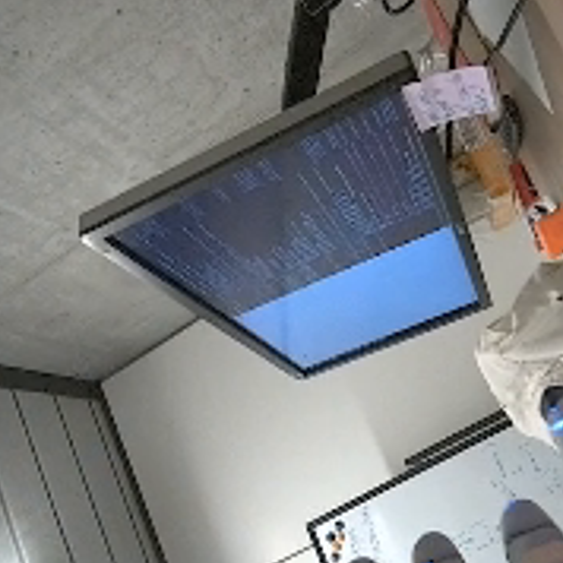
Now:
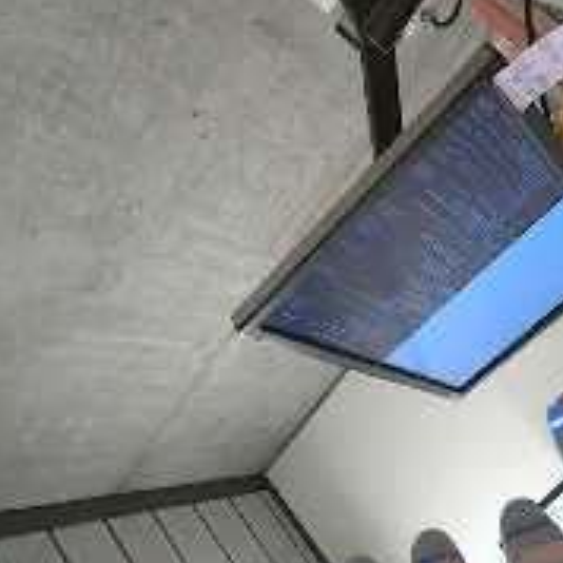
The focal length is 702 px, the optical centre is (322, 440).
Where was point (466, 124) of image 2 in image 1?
[366, 121]
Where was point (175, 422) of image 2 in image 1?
[14, 299]
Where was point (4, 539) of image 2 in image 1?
out of view
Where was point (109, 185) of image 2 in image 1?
out of view
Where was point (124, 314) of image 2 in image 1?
out of view
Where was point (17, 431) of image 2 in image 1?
out of view
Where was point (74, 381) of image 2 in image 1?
out of view
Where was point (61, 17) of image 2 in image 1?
out of view
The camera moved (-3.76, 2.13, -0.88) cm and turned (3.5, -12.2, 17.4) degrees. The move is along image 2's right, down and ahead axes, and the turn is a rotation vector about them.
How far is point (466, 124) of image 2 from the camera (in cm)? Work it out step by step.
Same point in image 1: (366, 121)
Lens distortion: small, but non-square pixels can throw off triangulation
Depth by eye ≈ 69.5 cm
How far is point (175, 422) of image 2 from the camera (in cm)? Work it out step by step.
Same point in image 1: (14, 299)
Lens distortion: small, but non-square pixels can throw off triangulation
Depth by eye ≈ 212.4 cm
